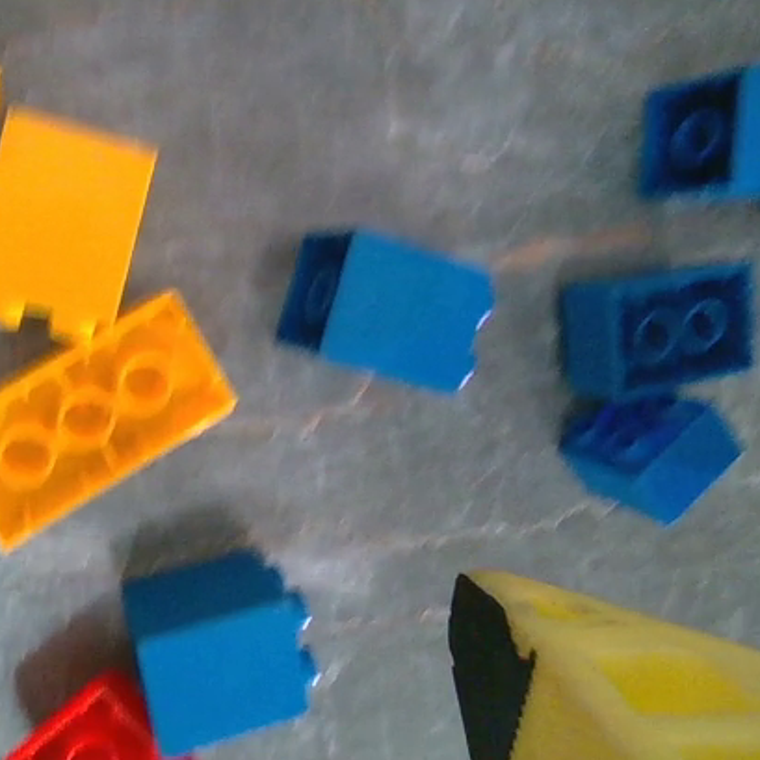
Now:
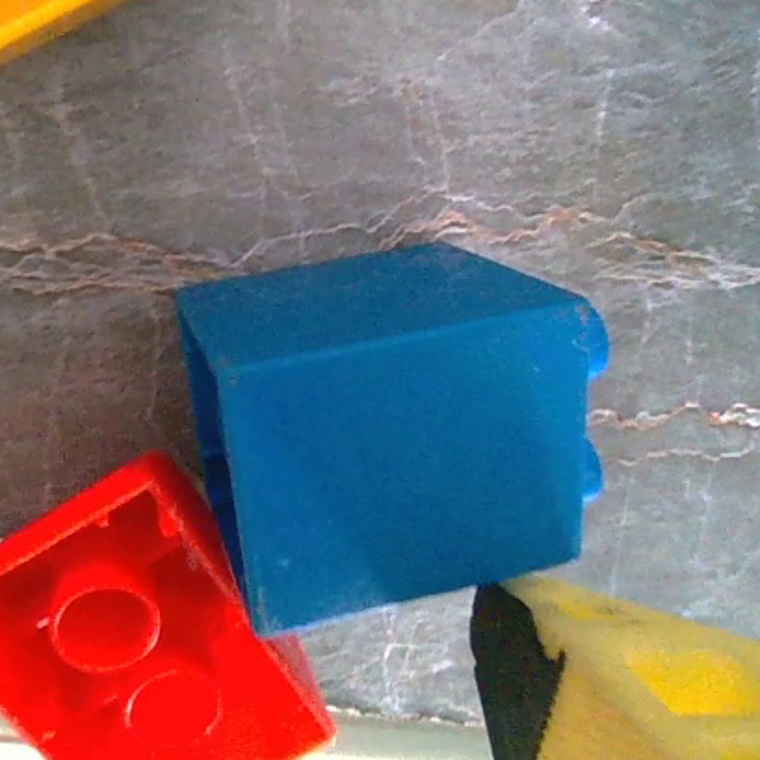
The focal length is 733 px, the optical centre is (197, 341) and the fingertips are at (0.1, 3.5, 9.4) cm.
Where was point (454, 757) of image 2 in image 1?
out of view
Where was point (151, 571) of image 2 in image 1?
[111, 736]
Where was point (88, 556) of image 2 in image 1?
[79, 732]
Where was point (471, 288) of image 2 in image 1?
[248, 589]
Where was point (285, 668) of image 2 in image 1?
out of view
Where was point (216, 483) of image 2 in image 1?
[140, 686]
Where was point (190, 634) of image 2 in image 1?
out of view
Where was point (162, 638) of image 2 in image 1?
out of view
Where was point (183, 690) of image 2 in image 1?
out of view
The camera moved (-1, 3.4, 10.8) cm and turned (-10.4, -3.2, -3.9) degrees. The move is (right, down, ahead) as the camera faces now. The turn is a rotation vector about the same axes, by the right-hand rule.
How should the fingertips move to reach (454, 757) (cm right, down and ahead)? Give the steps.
Match in image 1: out of view, so can't triangulate
Depth ≈ 12.8 cm
Right of the camera = (x − centre x) × depth / focal length = (454 − 197) × 12.8 / 733 = 4.5 cm
Down from the camera = (y − centre y) × depth / focal length = (757 − 341) × 12.8 / 733 = 7.3 cm
Offset = (right, down, depth) − fingertips = (4.5, 7.3, 12.8) − (0.1, 3.5, 9.4) = (4.4, 3.8, 3.4) cm
Between the fingers? no
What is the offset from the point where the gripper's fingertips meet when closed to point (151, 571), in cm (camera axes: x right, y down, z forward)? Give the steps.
Match in image 1: (111, 736)
Lens distortion: small, but the point shifts too little to triangulate reliably
Depth ≈ 8.8 cm
Right of the camera = (x − centre x) × depth / focal length = (151 − 197) × 8.8 / 733 = -0.6 cm
Down from the camera = (y − centre y) × depth / focal length = (571 − 341) × 8.8 / 733 = 2.8 cm
Offset = (right, down, depth) − fingertips = (-0.6, 2.8, 8.8) − (0.1, 3.5, 9.4) = (-0.7, -0.7, -0.6) cm
Between the fingers? yes
